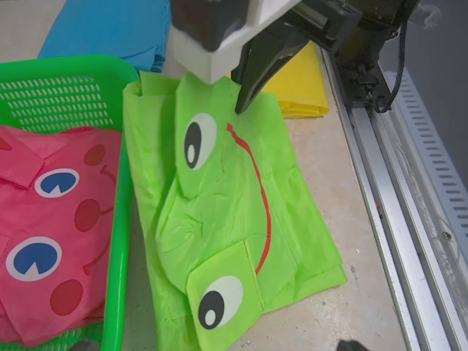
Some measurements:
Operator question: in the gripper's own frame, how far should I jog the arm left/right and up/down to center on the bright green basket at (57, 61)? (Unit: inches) 7.4 inches to the left, then 3.7 inches up
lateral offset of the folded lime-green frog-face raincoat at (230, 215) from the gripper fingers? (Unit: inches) 0.7 inches to the right
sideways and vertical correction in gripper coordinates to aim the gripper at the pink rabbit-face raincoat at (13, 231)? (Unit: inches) 8.5 inches to the left, then 2.5 inches down
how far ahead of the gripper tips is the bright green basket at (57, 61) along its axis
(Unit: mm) 292 millimeters
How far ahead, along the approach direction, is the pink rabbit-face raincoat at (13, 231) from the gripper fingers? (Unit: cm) 17.5 centimeters
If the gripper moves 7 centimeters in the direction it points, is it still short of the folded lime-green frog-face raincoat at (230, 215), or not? yes
